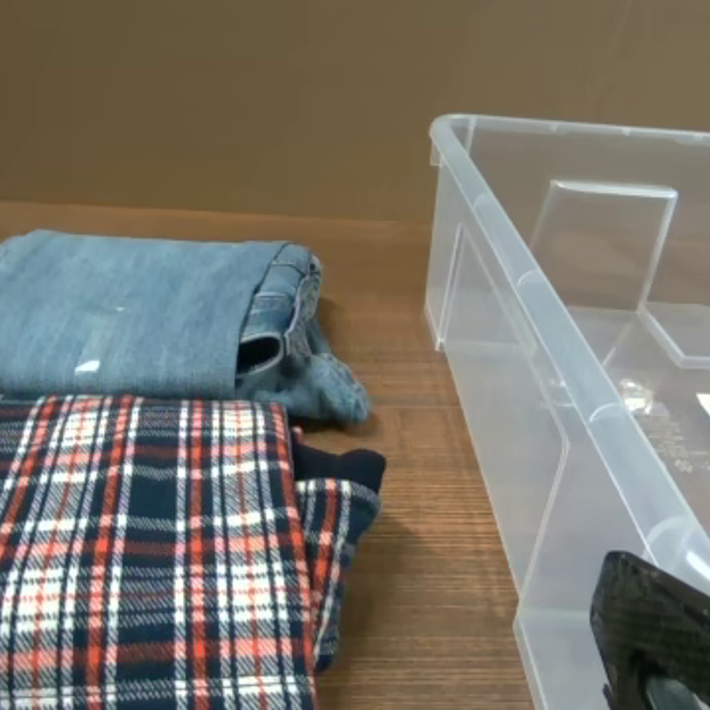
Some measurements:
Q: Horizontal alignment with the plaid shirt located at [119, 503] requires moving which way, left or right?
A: left
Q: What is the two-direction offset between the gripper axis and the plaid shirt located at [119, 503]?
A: 67 millimetres left, 92 millimetres down
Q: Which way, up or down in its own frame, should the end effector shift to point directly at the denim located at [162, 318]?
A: Down
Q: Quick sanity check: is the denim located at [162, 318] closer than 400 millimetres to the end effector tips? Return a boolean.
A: True
